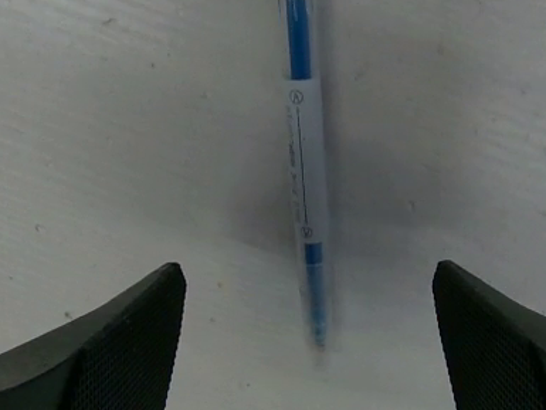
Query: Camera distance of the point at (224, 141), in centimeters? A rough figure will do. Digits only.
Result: 16
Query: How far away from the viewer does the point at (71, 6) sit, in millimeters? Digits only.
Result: 142
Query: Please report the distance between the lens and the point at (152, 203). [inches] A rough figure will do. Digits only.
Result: 7
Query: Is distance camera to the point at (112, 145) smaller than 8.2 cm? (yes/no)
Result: no
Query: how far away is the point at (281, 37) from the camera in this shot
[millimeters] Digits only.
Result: 138
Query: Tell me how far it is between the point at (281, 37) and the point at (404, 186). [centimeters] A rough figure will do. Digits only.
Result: 5
